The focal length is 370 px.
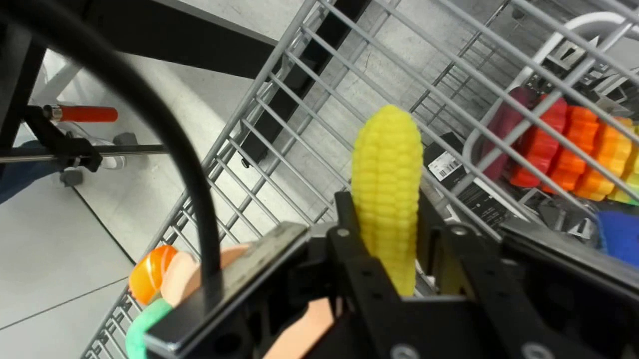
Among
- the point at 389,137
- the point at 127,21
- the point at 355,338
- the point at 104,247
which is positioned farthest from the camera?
the point at 104,247

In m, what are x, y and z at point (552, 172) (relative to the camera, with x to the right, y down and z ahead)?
(0.332, -0.012, 0.525)

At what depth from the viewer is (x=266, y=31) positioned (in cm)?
103.4

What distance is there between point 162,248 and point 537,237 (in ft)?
0.92

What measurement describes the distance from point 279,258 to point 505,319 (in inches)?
2.40

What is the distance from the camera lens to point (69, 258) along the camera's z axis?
4.294 ft

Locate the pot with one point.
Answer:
(301, 329)

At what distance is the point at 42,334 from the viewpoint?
3.536 ft

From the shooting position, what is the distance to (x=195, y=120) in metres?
1.19

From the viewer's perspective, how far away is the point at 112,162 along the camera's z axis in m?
1.23

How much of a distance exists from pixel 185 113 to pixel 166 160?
0.670ft

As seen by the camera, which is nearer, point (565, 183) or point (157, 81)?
point (565, 183)

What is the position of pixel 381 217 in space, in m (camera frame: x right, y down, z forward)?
(0.025, 0.015, 0.151)

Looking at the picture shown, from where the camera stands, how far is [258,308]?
0.10 metres

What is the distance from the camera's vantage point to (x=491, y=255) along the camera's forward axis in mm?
106

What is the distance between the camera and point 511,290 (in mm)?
90

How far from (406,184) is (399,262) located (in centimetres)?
3.3

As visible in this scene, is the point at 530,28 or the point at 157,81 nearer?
the point at 530,28
